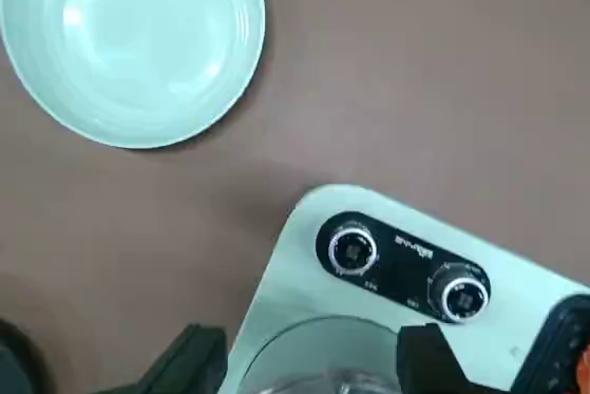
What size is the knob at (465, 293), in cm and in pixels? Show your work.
True span ≈ 3.9 cm
Edge pixels: (431, 291), (489, 296)
Span in the image = √((489 - 431)² + (296 - 291)²) = 58 px
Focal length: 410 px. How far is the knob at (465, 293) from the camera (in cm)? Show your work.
Depth = focal length · true span / span in the image = 410 · 3.9 / 58 = 27.6 cm
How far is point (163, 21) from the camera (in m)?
0.325
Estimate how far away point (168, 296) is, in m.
0.355
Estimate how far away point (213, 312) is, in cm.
35.7
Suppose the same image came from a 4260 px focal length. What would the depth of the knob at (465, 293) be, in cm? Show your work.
Depth = focal length · true span / span in the image = 4260 · 3.9 / 58 = 286.4 cm
